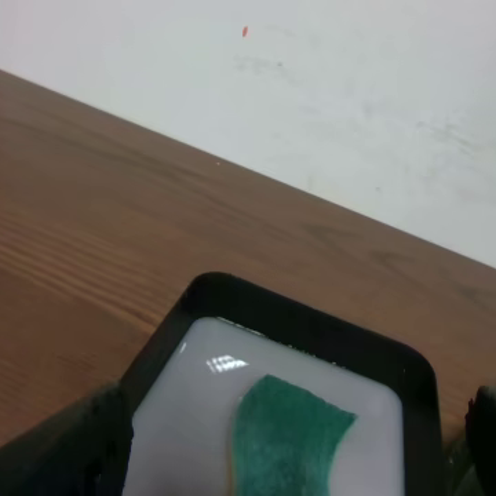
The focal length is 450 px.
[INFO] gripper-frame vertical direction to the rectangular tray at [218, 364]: down
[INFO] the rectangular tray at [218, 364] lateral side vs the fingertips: left
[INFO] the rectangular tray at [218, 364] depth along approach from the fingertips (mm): 174
